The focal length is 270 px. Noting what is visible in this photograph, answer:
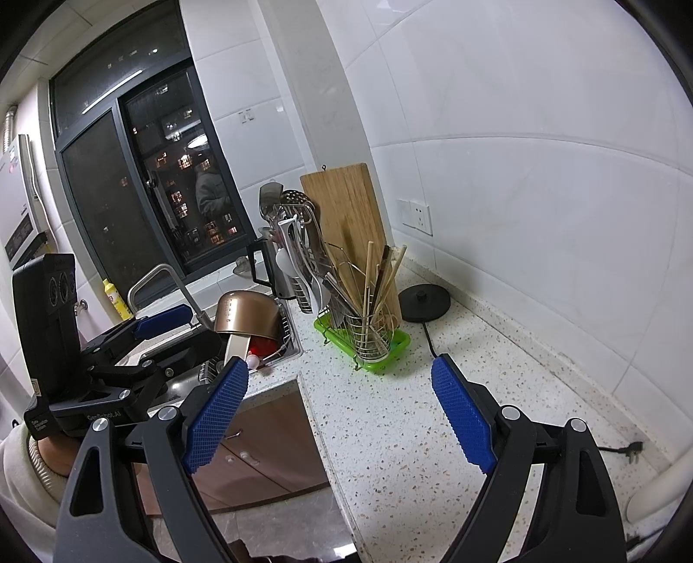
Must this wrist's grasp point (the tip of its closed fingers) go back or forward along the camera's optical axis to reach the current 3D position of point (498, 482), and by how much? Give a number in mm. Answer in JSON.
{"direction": "back", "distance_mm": 84}

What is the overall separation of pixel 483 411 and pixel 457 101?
20.52 inches

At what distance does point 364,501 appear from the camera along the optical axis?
0.328 m

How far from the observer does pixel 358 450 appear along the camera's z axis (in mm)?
418

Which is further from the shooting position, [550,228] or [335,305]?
[335,305]

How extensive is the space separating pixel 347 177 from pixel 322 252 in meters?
0.155

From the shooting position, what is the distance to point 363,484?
1.166 ft

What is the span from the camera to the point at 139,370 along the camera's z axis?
0.105 meters

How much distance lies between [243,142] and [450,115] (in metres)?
0.739

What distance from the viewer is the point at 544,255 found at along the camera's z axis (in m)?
0.358

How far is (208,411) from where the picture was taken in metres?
0.074

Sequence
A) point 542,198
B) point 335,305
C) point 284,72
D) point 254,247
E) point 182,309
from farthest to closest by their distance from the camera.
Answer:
point 254,247
point 284,72
point 335,305
point 542,198
point 182,309

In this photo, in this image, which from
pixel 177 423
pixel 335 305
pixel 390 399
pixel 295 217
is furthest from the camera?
pixel 335 305

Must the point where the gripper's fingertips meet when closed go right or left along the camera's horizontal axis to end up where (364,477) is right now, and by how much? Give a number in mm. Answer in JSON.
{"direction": "right", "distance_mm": 38}

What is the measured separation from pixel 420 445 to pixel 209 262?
1.092m

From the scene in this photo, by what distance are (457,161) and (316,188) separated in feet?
1.008

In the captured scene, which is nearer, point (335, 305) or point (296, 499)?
point (335, 305)

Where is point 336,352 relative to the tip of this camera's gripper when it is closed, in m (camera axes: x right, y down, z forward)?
(-0.014, 0.121, 0.529)

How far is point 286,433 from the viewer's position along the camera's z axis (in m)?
0.714

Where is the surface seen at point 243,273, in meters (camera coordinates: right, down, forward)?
(-0.391, -0.068, 1.017)

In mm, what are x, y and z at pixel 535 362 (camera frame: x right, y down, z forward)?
(406, 151, 434)

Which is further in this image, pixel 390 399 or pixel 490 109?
pixel 390 399

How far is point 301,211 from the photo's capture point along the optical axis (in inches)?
18.62

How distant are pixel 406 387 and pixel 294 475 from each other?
720 millimetres

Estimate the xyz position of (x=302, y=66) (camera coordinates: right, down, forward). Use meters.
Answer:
(-0.122, -0.702, 0.611)

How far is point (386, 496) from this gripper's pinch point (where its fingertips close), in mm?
359

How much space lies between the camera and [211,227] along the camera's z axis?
3.512ft
